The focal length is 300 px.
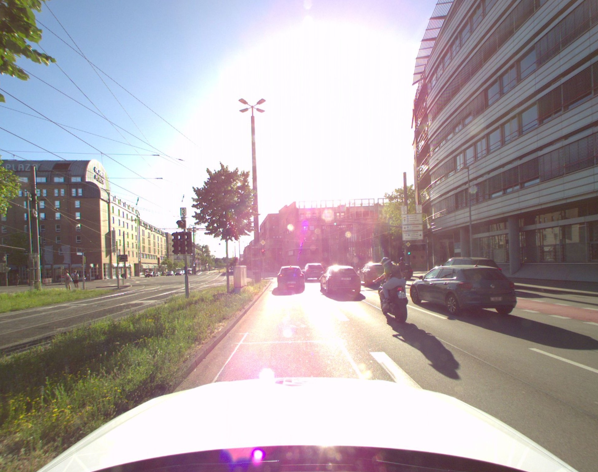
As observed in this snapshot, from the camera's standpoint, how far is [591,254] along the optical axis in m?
16.1

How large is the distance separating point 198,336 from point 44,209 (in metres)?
86.4

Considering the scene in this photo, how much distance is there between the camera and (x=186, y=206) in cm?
1499

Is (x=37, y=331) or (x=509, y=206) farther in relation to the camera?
(x=509, y=206)

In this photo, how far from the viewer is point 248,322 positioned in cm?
778

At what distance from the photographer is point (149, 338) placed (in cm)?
562

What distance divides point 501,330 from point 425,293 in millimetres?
3881

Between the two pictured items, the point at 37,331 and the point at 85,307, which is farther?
the point at 85,307

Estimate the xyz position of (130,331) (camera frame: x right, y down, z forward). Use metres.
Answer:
(-3.81, 2.13, 6.51)

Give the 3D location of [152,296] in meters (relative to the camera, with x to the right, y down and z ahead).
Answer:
(-9.25, 3.80, 18.40)

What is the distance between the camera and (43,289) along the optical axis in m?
22.6

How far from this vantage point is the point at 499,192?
2232cm

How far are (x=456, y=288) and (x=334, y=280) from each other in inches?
272

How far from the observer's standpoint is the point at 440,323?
7307 millimetres

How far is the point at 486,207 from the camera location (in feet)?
74.1

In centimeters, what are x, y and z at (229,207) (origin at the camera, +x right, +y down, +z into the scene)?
(-314, -121, 1351)

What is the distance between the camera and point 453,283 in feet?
28.6

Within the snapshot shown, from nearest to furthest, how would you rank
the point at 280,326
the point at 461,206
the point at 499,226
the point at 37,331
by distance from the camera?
the point at 280,326 → the point at 37,331 → the point at 499,226 → the point at 461,206

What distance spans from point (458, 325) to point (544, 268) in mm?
15760

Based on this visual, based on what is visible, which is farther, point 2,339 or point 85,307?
point 85,307

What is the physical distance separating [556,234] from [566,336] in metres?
16.3

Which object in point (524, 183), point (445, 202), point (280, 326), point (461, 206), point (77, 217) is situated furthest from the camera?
point (77, 217)

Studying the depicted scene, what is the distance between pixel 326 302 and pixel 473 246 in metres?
17.2
